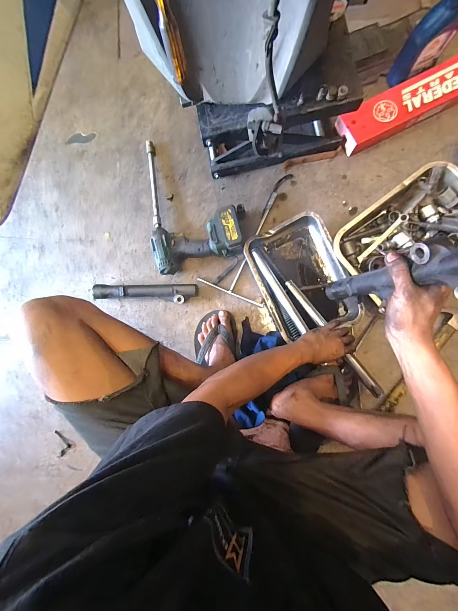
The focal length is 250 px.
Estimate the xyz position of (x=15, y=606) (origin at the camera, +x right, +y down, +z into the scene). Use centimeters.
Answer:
(-10.9, 15.3, 12.8)

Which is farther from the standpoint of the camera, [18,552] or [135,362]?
[135,362]

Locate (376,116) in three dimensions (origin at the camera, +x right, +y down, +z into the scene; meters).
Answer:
(0.398, -0.510, 0.677)

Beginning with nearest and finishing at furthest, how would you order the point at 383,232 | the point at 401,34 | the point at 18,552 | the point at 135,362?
1. the point at 18,552
2. the point at 135,362
3. the point at 383,232
4. the point at 401,34

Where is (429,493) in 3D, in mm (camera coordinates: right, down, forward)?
(264, 247, 330)

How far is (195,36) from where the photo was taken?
0.47 meters

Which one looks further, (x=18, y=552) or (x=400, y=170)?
(x=400, y=170)

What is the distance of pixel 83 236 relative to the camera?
761mm

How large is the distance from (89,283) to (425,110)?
41.38 inches

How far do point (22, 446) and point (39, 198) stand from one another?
75.2 centimetres

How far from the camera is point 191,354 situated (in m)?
0.72

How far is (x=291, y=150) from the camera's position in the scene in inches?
28.30

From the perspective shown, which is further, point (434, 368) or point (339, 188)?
point (339, 188)

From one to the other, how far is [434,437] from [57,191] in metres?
1.04

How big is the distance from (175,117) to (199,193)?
0.864ft

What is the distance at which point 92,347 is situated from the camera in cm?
42.0

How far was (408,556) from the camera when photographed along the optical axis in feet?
1.01

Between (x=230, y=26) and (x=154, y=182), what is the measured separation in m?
0.38

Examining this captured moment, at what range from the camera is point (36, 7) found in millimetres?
146

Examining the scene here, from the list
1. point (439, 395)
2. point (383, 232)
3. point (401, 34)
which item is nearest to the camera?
point (439, 395)

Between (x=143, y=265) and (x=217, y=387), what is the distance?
19.90 inches

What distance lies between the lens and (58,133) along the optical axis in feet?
2.58

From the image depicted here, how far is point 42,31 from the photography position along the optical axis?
0.499 feet
